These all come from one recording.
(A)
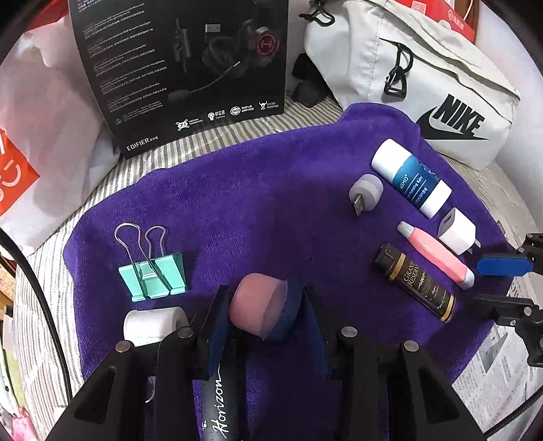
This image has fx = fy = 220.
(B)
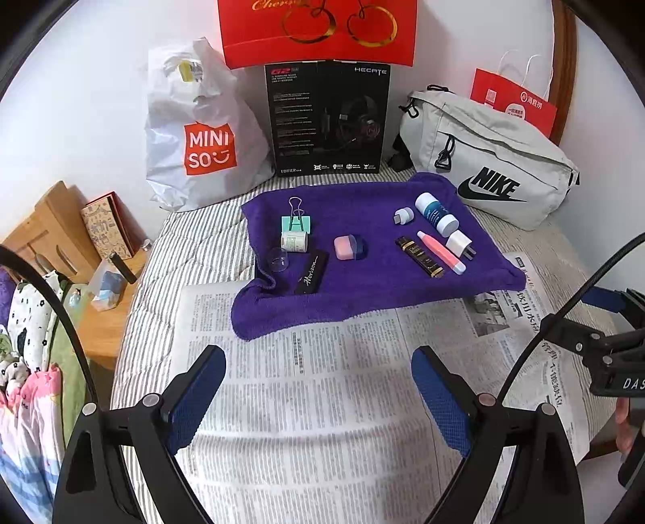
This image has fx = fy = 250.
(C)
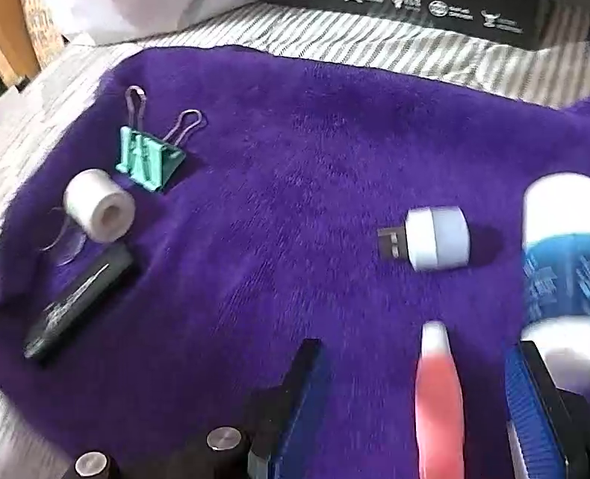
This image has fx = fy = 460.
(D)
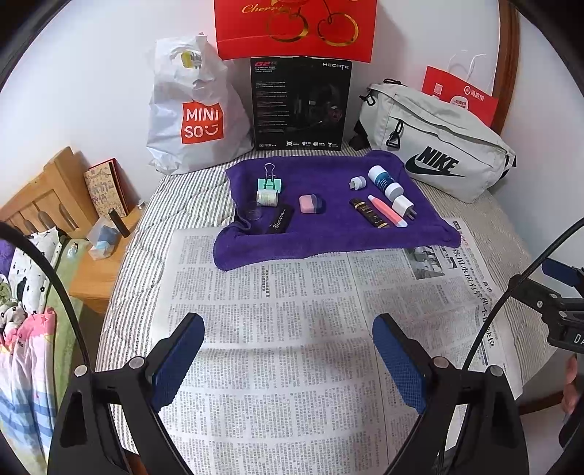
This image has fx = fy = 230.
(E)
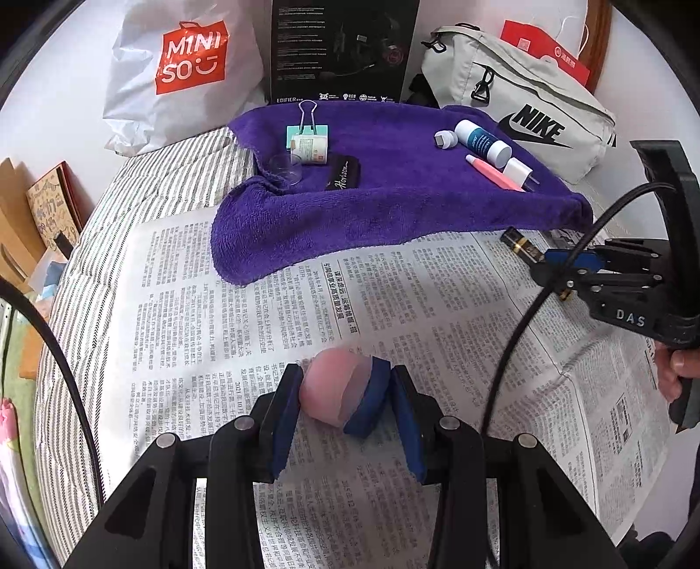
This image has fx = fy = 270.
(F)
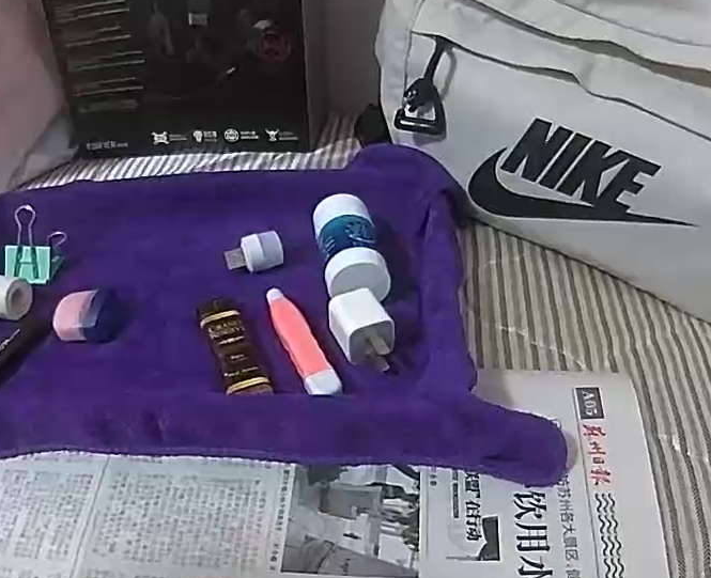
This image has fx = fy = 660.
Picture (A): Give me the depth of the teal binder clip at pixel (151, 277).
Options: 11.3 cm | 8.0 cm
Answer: 11.3 cm
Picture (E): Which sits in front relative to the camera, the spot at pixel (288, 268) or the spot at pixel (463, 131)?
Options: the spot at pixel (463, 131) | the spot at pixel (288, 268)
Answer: the spot at pixel (288, 268)
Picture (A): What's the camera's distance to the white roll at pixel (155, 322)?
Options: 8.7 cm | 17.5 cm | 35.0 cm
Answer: 8.7 cm
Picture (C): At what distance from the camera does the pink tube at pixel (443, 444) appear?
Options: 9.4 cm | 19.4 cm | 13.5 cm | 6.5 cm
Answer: 13.5 cm
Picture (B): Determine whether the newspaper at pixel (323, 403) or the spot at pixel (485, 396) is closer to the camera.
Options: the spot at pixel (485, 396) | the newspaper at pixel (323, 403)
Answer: the spot at pixel (485, 396)
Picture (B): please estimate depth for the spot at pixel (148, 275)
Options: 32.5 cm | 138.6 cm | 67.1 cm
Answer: 32.5 cm
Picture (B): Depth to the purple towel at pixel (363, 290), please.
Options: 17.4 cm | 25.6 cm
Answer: 25.6 cm
